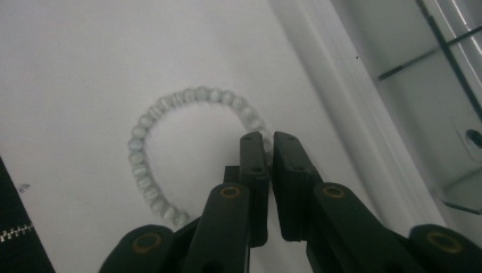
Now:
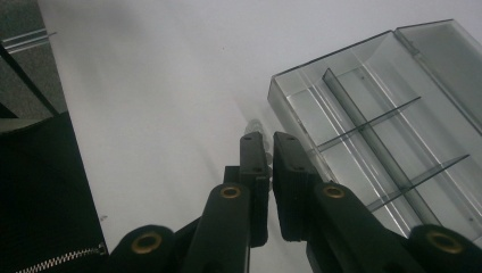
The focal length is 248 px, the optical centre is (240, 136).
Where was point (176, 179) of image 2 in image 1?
[145, 118]
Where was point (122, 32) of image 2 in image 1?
out of view
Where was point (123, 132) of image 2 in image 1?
[38, 30]
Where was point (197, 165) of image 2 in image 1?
[180, 93]
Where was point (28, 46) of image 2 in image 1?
out of view
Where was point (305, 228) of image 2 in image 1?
on the gripper
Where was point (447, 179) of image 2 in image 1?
out of view
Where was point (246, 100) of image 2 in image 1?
out of view
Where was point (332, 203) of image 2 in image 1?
on the gripper
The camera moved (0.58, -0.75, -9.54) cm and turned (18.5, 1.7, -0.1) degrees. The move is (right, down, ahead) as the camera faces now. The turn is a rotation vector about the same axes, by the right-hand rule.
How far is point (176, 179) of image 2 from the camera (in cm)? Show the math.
Same point in image 1: (145, 118)
Lens distortion: small
Corrected for the turn = (145, 118) rotated by (-18.5, -1.7, 0.1) degrees = (133, 200)
Parallax in x = 133 − 176 = -43 px
Pixels from centre = 133 − 240 = -107 px
Depth = (focal length × move right − pixels from centre × move ahead) / parallax = (248 × 0.58 − (-107) × (-9.54)) / (-43) = (143.84 − 1020.78) / (-43) = -876.94 / (-43) = 20.4 cm
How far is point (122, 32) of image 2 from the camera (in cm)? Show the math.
Same point in image 1: out of view, so can't triangulate
Depth ≈ 25.5 cm
